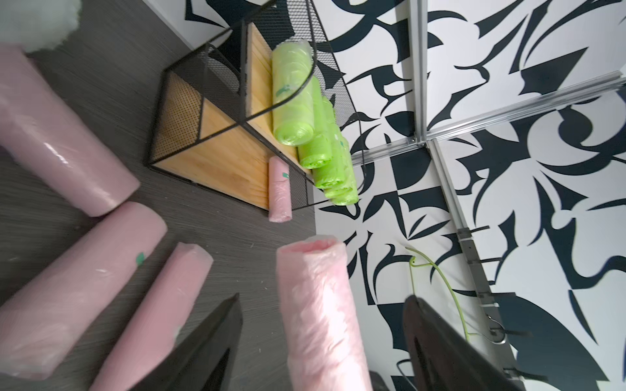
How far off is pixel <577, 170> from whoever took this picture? 0.607 m
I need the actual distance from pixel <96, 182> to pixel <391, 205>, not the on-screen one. 0.735 m
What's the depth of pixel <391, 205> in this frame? 0.769 m
